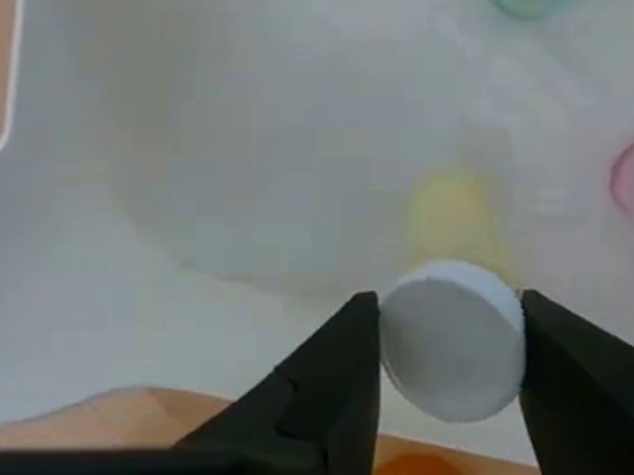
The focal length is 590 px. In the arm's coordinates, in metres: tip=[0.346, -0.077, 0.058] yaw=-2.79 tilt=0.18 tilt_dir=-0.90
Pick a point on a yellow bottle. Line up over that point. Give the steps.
Yellow bottle: pixel (450, 288)
Going straight down, the gripper lands at: (451, 322)
Gap right in the image ≈ 0.000 m
Gap up in the image ≈ 0.011 m
Image right, in the arm's axes = (cos(yaw), sin(yaw)) = (cos(-2.79), sin(-2.79)) = (-0.939, -0.344)
Image up, in the arm's axes = (-sin(yaw), cos(yaw)) = (0.344, -0.939)
Move = gap right × image right + gap up × image up = 0.000 × (-0.939, -0.344) + 0.011 × (0.344, -0.939) = (0.004, -0.010) m
Goal = tip + move = (0.346, -0.077) + (0.004, -0.010) = (0.350, -0.087) m
Distance to move = √(0.004² + (-0.010)²) = 0.011 m
Lined up before the move (within 0.02 m)? 0.011 < 0.02, so yes
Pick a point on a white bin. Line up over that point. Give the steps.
White bin: pixel (73, 288)
Going straight down, the gripper lands at: (451, 322)
Gap right in the image ≈ -0.090 m
Gap up in the image ≈ -0.004 m
Image right, in the arm's axes = (cos(yaw), sin(yaw)) = (cos(-2.79), sin(-2.79)) = (-0.939, -0.344)
Image up, in the arm's axes = (-sin(yaw), cos(yaw)) = (0.344, -0.939)
Move = gap right × image right + gap up × image up = -0.090 × (-0.939, -0.344) + (-0.004) × (0.344, -0.939) = (0.083, 0.035) m
Goal = tip + move = (0.346, -0.077) + (0.083, 0.035) = (0.429, -0.042) m
Distance to move = √(0.083² + 0.035²) = 0.090 m
Lined up before the move (within 0.02 m)? 0.090 ≥ 0.02, so no
